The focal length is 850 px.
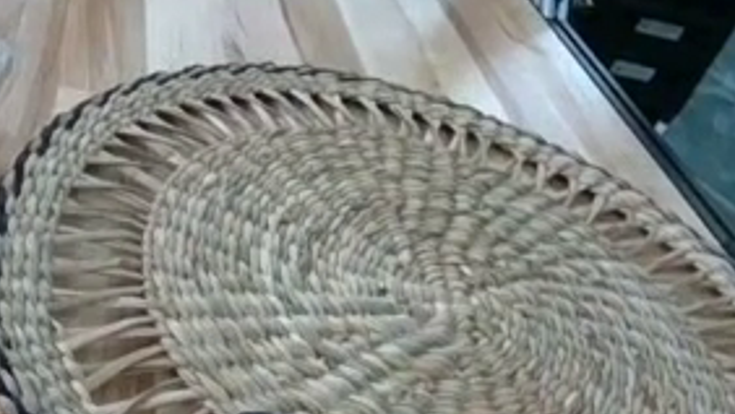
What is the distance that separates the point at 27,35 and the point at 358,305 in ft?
0.753

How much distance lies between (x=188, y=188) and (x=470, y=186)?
153 mm

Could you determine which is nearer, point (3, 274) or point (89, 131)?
point (3, 274)

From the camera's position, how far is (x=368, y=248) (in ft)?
1.214

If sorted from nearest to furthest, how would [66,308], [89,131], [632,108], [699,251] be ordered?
[66,308] < [89,131] < [699,251] < [632,108]

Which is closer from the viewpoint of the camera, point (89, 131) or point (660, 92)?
point (89, 131)

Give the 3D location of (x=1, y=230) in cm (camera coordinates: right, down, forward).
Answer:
(-13.5, 0.8, 29.6)

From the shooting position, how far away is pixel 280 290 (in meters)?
0.328

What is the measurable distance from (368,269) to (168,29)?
0.208m

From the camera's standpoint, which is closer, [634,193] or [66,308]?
[66,308]

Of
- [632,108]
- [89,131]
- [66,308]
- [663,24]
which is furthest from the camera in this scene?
[663,24]

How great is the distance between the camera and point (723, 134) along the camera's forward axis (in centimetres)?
248.8

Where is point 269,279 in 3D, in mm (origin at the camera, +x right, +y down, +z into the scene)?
(-39, 29, 329)

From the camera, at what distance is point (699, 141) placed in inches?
99.70

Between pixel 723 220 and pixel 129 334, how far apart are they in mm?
371

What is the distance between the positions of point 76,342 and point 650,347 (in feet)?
0.820

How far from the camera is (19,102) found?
14.71 inches

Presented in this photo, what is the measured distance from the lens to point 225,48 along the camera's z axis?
48.7 centimetres

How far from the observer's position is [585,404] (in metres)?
0.342

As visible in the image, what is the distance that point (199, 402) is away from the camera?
0.267m

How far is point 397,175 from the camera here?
424mm

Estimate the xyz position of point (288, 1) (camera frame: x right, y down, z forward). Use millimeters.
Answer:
(-54, -132, 567)

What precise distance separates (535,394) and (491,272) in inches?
2.80
